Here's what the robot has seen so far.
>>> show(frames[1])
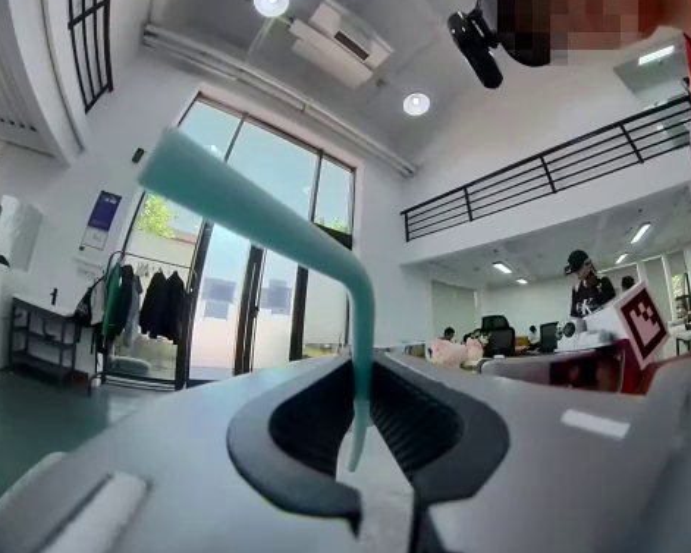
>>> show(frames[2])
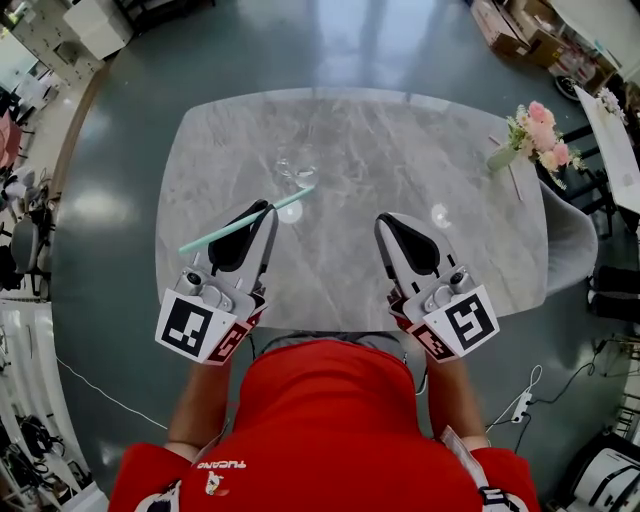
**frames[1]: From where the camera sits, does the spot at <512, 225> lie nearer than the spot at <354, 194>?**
Yes.

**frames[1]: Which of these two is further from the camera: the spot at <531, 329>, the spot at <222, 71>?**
The spot at <531, 329>.

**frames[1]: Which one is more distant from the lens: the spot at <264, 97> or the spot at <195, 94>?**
The spot at <264, 97>.

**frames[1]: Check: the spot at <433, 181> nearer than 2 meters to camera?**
No.

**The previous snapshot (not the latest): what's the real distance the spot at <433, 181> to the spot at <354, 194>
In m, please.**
Around 1.81 meters.

